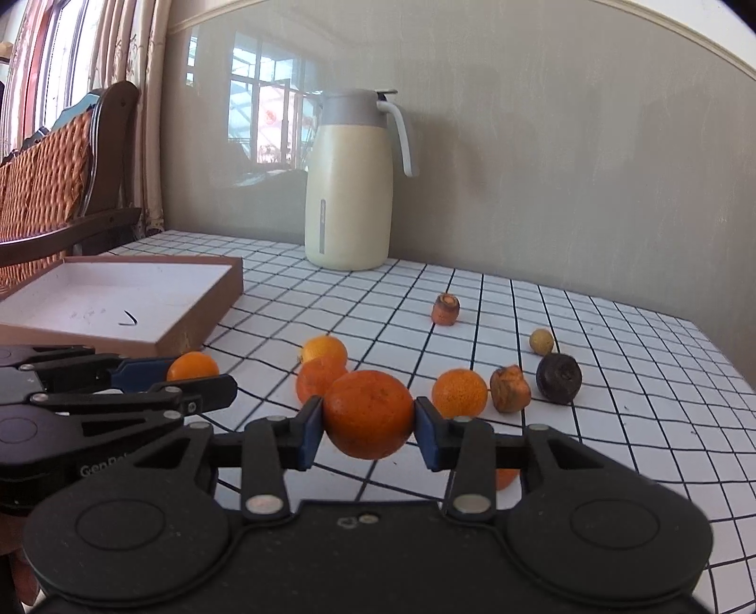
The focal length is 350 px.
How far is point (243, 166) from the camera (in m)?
0.654
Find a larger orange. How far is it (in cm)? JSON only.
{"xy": [368, 408], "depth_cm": 11.9}
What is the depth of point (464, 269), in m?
0.590
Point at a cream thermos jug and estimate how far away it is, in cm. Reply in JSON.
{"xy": [350, 167], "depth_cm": 45.3}
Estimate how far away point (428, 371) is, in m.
0.297
